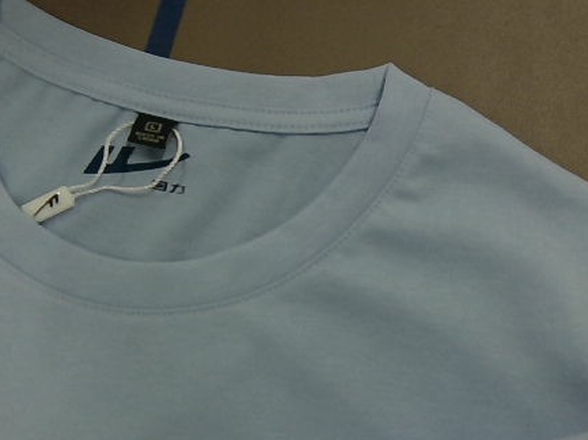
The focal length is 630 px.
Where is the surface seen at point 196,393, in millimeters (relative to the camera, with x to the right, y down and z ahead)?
(-33, 59, 212)

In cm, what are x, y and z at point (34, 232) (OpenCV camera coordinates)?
(-9.4, 0.5, 22.7)

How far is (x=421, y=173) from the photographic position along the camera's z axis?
233 millimetres

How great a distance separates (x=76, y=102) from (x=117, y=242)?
58mm

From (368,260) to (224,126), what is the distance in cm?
7.4

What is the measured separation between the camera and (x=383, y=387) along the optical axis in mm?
213

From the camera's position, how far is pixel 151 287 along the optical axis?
8.75 inches

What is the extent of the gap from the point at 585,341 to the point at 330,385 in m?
0.09

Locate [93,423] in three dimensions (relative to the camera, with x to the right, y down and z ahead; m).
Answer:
(-0.067, 0.068, 0.209)

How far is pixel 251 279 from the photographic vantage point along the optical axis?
22.3cm

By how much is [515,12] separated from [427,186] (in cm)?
8.4

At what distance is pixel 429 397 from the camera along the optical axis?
212 mm

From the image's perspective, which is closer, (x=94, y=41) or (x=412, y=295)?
(x=412, y=295)

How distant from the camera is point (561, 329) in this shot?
21.8 centimetres

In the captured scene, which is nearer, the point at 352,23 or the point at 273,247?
the point at 273,247

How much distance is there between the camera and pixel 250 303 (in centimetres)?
22.1

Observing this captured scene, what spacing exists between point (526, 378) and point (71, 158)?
18.1 cm

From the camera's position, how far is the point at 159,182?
0.23 metres

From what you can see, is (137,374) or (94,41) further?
(94,41)

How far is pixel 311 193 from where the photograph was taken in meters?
0.23
